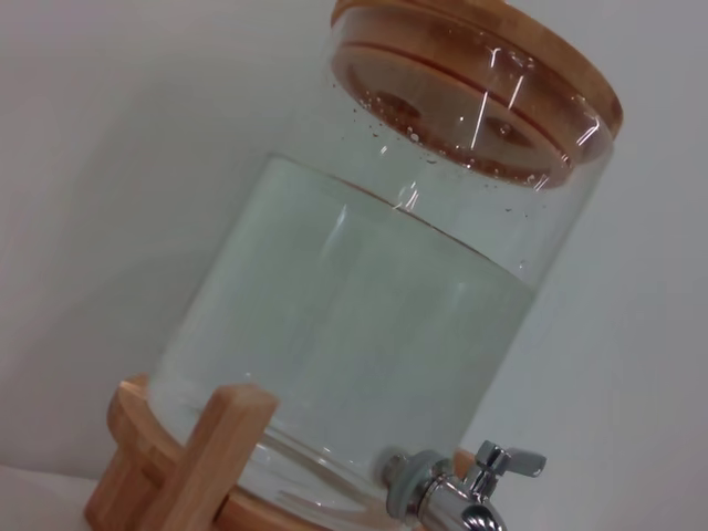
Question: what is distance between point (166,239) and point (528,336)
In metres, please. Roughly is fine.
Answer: 0.32

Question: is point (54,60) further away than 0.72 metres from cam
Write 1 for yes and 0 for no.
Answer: 0

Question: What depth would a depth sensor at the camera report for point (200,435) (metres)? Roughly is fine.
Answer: 0.23

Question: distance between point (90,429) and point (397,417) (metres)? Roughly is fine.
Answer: 0.24

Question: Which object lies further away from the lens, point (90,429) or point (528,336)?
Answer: point (528,336)

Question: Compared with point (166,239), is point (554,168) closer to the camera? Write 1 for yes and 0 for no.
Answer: 1

